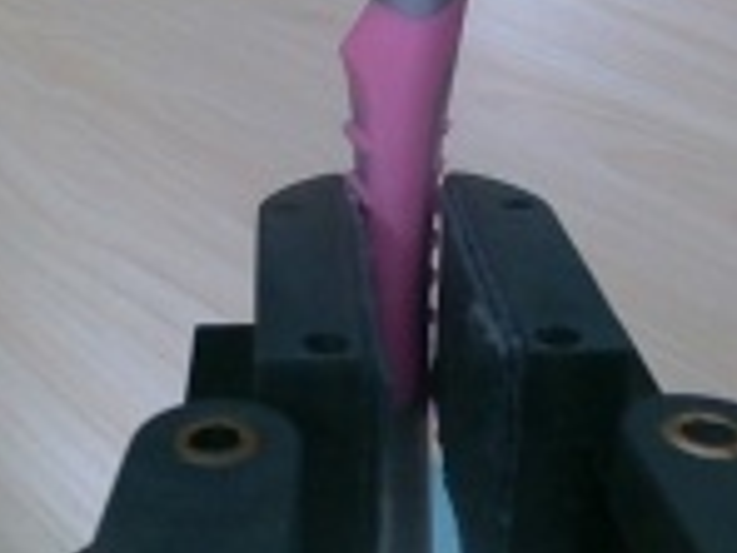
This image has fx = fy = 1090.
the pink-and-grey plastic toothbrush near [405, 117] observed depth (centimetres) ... 9
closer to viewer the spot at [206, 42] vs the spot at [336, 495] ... spot at [336, 495]
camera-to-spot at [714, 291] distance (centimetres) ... 32
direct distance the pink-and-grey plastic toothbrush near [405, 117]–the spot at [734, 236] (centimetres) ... 25
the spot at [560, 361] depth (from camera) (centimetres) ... 8
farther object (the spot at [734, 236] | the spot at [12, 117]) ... spot at [12, 117]
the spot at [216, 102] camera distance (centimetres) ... 38
